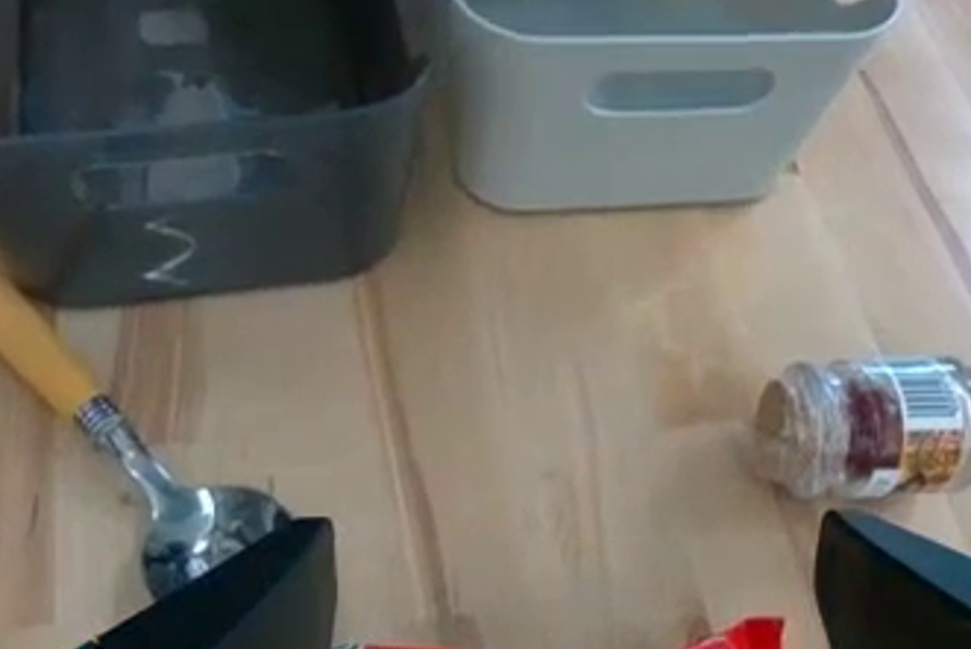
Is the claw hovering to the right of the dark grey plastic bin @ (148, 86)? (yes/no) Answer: Yes.
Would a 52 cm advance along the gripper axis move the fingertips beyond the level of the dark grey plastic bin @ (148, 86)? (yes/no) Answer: Yes.
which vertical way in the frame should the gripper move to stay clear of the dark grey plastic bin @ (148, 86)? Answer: down
